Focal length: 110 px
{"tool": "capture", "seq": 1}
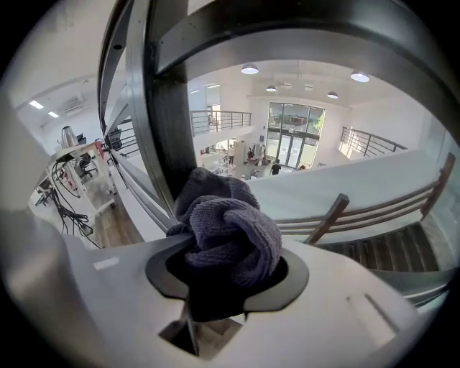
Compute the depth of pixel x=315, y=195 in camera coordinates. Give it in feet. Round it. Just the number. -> 3
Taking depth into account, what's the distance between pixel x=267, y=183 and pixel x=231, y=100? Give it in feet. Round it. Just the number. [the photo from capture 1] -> 13
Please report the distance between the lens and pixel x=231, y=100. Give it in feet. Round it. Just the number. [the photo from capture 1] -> 12
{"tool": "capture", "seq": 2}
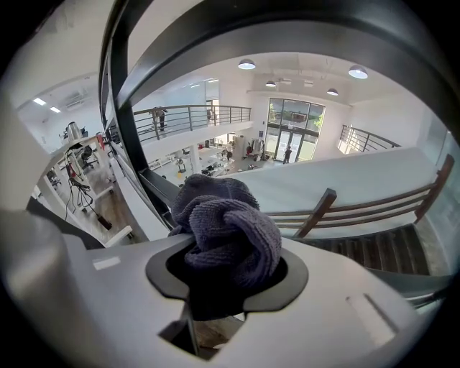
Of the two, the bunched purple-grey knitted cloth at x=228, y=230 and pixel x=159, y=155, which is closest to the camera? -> bunched purple-grey knitted cloth at x=228, y=230
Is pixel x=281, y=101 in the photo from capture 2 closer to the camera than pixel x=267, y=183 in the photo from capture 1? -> nope
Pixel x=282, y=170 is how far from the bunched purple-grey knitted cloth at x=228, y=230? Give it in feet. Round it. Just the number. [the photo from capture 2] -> 4
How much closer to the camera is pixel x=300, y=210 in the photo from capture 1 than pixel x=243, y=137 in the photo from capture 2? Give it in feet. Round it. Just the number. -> 15
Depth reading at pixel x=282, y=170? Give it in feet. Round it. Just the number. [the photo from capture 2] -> 4
